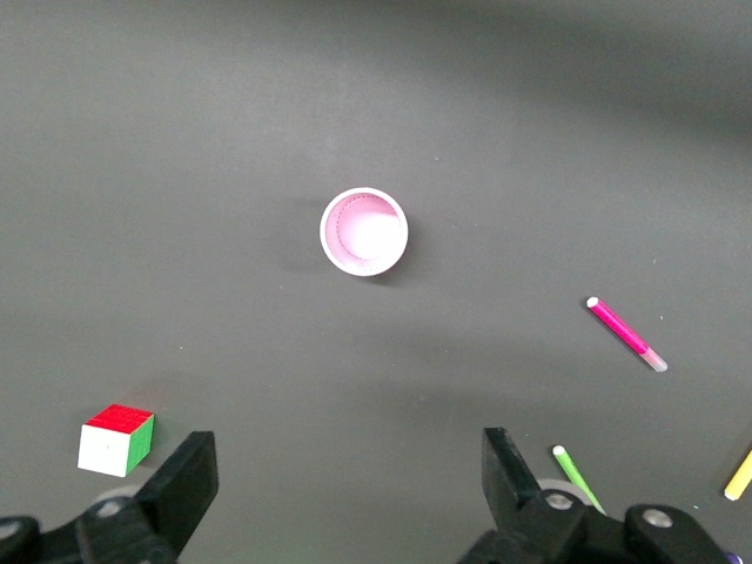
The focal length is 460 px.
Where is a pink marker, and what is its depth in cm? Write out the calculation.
Location: (628, 334)
Endpoints: (589, 298), (664, 370)
Size in pixels = √((664 − 589)² + (370 − 298)²) = 104 px
Real size ≈ 13.5 cm
Depth = focal length × real size ÷ size in pixels = 460 × 13.5 ÷ 104 = 59.7 cm
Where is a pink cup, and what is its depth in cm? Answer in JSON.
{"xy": [366, 230], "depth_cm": 55.1}
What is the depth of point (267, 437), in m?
0.610
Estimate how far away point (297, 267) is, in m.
0.572
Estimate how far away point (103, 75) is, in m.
0.543
